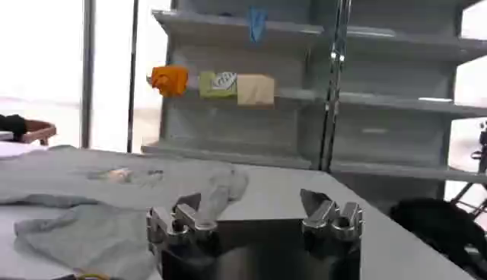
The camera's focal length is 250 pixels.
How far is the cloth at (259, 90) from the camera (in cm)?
125.7
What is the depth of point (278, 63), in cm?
164.2
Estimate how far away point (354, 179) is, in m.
1.587
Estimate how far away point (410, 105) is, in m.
1.319
